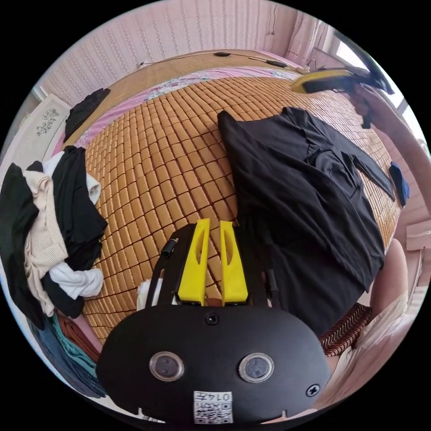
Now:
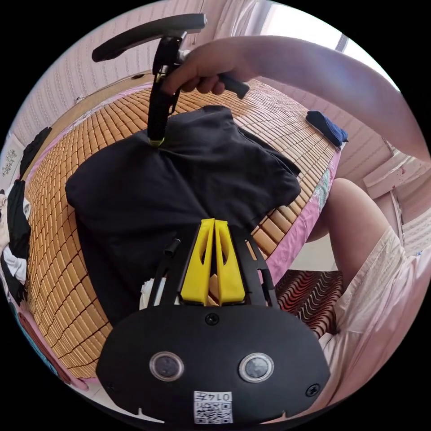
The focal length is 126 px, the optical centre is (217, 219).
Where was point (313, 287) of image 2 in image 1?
[352, 313]
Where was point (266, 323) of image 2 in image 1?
on the gripper
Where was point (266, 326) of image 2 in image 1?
on the gripper
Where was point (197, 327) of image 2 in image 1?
on the gripper
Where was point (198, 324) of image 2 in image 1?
on the gripper
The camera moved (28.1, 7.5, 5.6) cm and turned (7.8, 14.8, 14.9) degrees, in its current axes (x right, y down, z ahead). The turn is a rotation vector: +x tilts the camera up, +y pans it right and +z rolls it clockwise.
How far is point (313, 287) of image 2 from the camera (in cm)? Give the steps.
Same point in image 1: (352, 313)
Lens distortion: too large to triangulate
Depth by eye ~ 27.1 cm
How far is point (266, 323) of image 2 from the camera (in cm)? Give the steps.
Same point in image 1: it moves with the camera, so can't triangulate
Depth by eye ~ 4.3 cm
